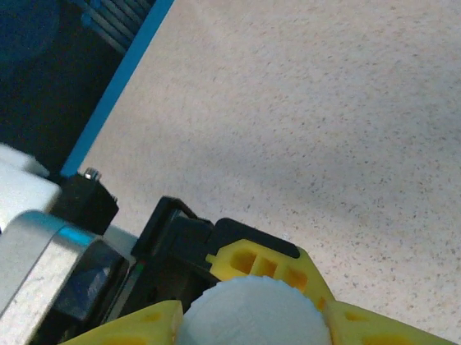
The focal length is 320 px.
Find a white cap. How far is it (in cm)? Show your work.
Position in the image: (252, 336)
Endpoints: (177, 335), (329, 335)
Size in pixels = 329 - 177 = 152 px
Actual size ~ 3.4 cm
Distance = focal length * actual size / size in pixels = 320 * 3.4 / 152 = 7.2 cm
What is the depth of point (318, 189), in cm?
36.9
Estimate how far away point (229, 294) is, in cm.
8.1
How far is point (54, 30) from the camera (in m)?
0.579
